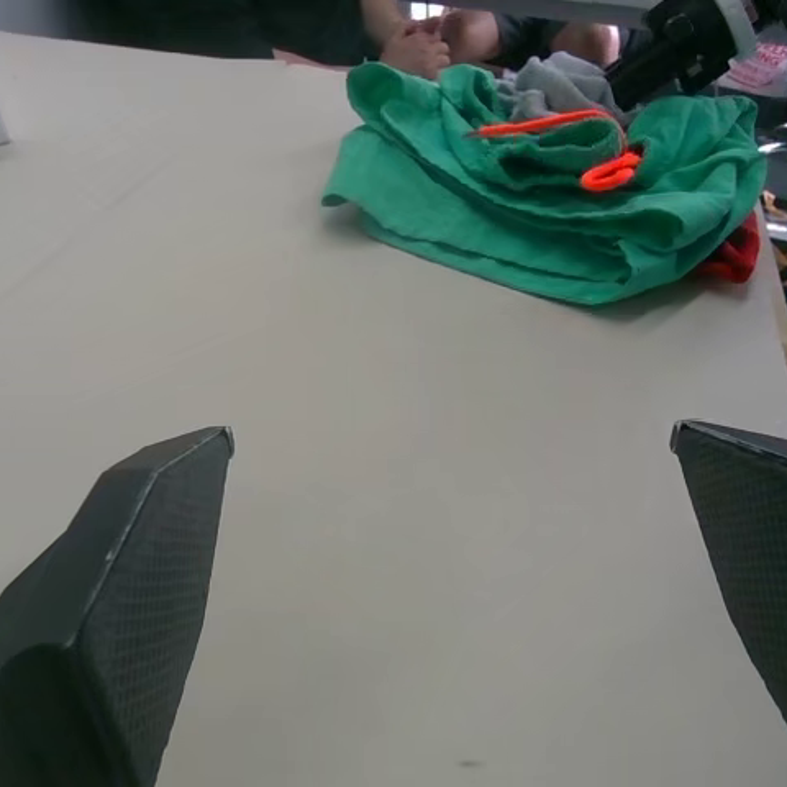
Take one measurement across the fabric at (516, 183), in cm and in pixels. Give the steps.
Actual span ≈ 23.5 cm
Endpoints: (337, 162), (749, 211)
Apparent span = √((749 - 337)² + (211 - 162)²) = 415 px
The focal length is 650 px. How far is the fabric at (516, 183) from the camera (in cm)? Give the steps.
Depth = focal length · actual span / apparent span = 650 · 23.5 / 415 = 36.8 cm
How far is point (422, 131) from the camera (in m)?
0.425
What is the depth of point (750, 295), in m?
0.349
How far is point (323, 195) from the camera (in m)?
0.394
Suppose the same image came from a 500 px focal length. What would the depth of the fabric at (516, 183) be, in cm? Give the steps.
Depth = focal length · actual span / apparent span = 500 · 23.5 / 415 = 28.3 cm
